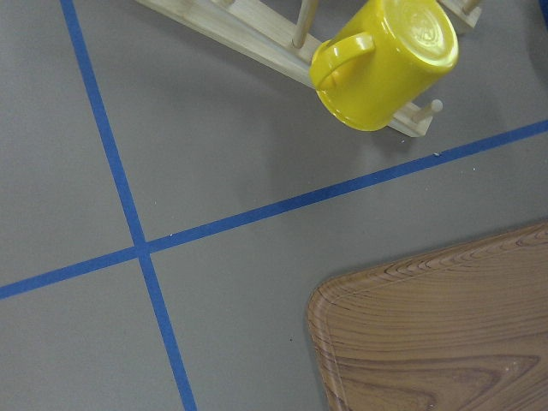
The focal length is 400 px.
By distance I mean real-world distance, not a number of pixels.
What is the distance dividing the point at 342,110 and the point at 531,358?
26.5 cm

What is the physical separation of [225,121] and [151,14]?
0.11 m

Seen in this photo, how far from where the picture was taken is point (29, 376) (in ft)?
1.07

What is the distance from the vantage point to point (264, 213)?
337 mm

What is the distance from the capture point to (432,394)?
0.33 meters

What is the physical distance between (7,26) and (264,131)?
23.0 centimetres

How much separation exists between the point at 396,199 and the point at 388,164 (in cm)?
3.0

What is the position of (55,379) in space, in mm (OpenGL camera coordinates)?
(-181, -142, -327)

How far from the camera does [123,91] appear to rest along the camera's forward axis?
1.089 ft

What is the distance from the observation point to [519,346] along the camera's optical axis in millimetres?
333

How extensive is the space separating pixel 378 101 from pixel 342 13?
0.13 meters

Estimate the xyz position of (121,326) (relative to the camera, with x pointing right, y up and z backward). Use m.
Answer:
(-0.127, -0.099, -0.330)

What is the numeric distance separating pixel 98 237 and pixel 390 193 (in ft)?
0.81

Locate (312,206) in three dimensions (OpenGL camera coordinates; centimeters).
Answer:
(3.2, 0.0, -33.9)

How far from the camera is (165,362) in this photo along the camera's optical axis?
0.33 metres

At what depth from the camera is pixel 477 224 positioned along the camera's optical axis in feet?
1.13

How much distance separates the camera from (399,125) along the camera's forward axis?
32.9cm

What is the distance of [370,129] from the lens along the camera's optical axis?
28.6 centimetres
